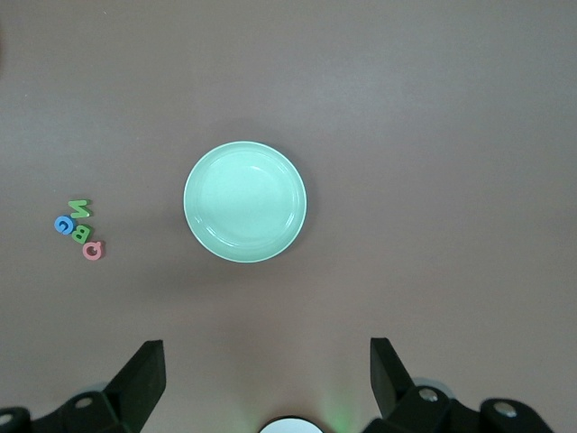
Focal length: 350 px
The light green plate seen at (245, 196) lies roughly forty-four centimetres from the fingertips.
